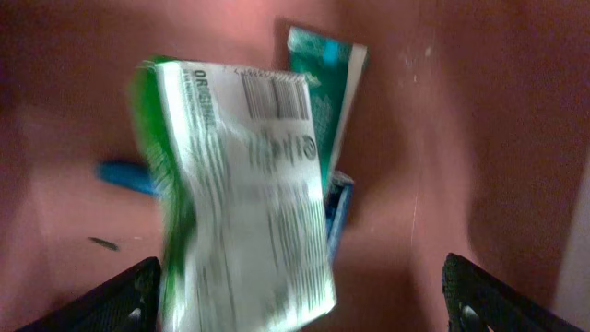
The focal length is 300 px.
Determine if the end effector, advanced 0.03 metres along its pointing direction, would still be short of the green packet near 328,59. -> yes
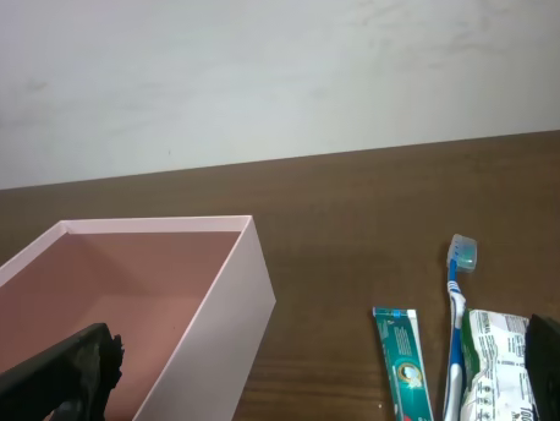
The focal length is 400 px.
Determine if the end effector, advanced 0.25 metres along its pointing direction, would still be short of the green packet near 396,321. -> no
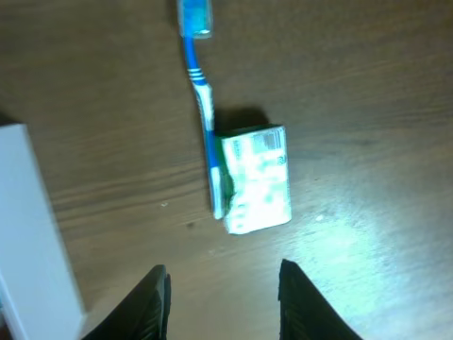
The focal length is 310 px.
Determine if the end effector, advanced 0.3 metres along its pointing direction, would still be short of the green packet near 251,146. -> no
